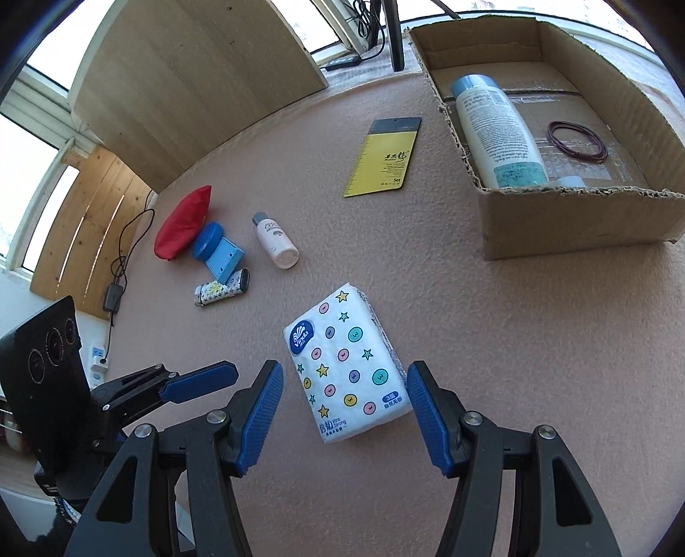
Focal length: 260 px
**Question:** Can you see the red pouch?
**Answer:** Yes.

**Question:** Need the farther of the large white bottle and the point at (432, 101) from the camera.
**Answer:** The point at (432, 101).

**Question:** Point to the small pink bottle.
**Answer:** (276, 241)

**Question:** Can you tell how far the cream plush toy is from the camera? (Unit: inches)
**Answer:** This image doesn't seem to have a cream plush toy in it.

**Question:** Camera-to-point at (507, 198) range? (Unit: inches)
**Answer:** 3.2 inches.

**Question:** Give the pixel coordinates of a yellow notepad.
**Answer:** (387, 158)

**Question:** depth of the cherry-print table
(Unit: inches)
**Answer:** I can't spot any cherry-print table.

